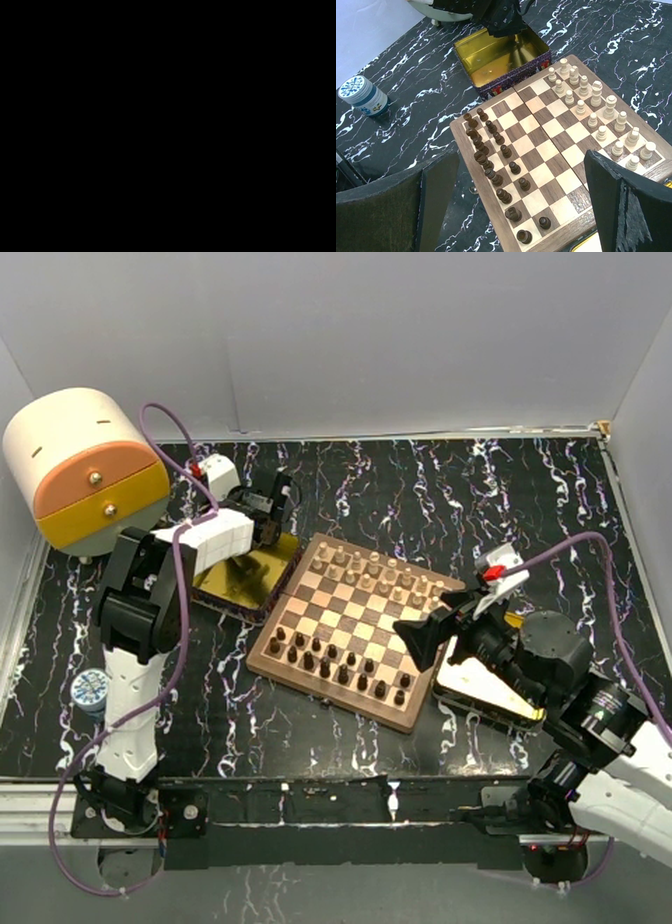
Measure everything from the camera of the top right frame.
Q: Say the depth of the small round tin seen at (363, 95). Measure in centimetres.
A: I'd say 48.1 cm.
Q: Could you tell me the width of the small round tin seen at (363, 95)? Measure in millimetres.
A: 65 mm or so.
